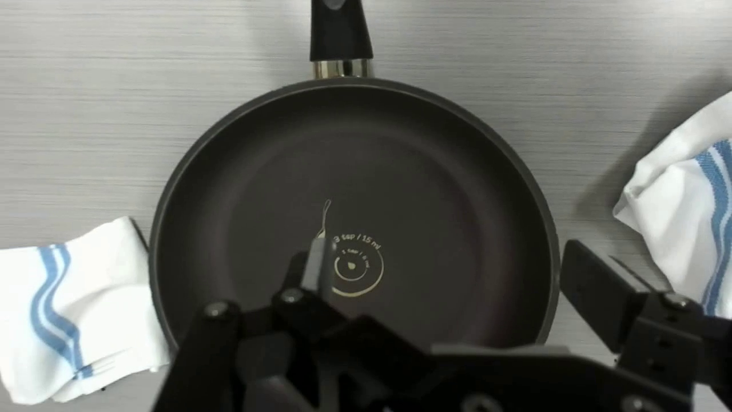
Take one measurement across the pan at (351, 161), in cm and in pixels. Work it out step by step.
True span ≈ 26.7 cm
Edge pixels: (172, 175), (530, 173)
Apparent span = sqrt((530 - 172)^2 + (175 - 173)^2) = 358 px
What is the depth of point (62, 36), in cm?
34.3
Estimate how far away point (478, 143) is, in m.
0.312
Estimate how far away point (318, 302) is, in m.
0.113
